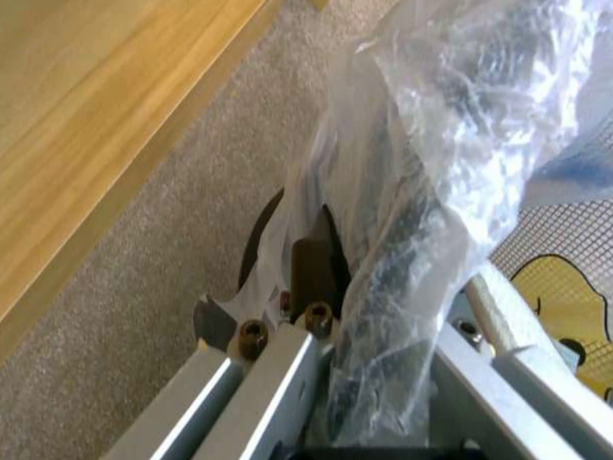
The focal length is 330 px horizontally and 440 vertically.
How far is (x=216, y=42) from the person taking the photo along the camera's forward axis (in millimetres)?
317

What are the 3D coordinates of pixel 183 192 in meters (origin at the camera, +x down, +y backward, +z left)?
(-0.031, -0.360, 0.135)

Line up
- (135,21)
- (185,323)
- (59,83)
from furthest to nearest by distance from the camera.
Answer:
(185,323), (135,21), (59,83)

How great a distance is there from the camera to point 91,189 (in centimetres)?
25.3

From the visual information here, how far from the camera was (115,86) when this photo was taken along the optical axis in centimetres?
27.2

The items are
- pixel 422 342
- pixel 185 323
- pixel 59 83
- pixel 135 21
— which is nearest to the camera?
pixel 422 342

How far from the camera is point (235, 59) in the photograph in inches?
14.93

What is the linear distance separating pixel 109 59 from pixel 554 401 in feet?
1.08

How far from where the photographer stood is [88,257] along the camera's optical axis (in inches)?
12.37

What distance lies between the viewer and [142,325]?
0.33 m

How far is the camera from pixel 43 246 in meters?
0.23

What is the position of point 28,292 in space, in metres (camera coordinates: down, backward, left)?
(0.033, -0.231, 0.199)

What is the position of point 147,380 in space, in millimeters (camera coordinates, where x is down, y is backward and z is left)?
(110, -319, 156)

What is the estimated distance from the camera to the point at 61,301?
0.990 feet

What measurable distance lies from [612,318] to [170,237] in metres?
0.36

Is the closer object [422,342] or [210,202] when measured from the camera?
[422,342]

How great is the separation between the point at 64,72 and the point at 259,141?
20.0 centimetres

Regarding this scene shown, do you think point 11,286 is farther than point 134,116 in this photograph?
No

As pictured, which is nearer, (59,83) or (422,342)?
(422,342)

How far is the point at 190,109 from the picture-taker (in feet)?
1.10

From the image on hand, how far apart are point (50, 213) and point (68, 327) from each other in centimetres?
10.4

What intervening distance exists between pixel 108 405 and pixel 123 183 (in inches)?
6.20

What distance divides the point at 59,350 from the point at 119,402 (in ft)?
0.21
